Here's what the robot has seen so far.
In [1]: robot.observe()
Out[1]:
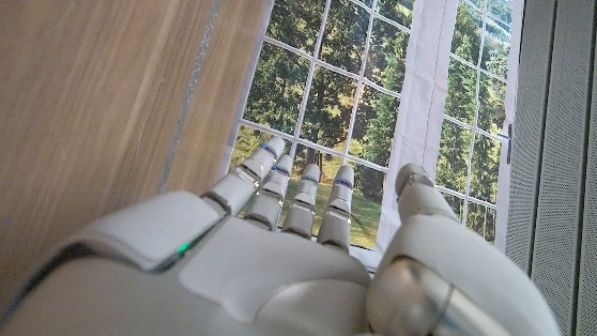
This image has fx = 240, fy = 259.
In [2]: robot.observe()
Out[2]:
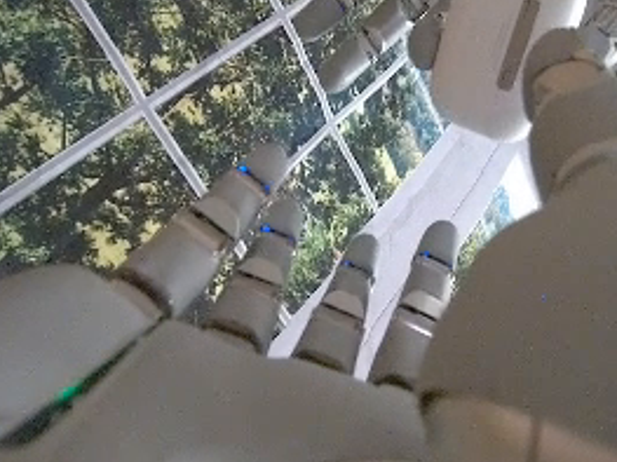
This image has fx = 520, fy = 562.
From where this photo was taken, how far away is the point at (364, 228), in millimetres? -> 676 mm
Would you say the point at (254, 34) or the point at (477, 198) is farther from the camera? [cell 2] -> The point at (477, 198)
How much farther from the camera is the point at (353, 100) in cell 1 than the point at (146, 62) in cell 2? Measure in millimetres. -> 108 mm
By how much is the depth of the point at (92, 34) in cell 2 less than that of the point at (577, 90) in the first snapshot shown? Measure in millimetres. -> 668 mm
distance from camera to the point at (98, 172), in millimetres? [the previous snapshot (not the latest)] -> 178 mm
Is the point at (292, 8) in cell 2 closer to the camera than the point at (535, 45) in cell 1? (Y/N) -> Y
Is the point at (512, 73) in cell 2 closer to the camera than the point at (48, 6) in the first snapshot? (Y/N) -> N
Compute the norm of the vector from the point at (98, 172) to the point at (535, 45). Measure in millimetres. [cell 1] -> 2121 mm
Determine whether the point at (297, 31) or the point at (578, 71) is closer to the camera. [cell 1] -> The point at (297, 31)
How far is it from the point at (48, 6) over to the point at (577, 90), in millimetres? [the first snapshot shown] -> 1900 mm
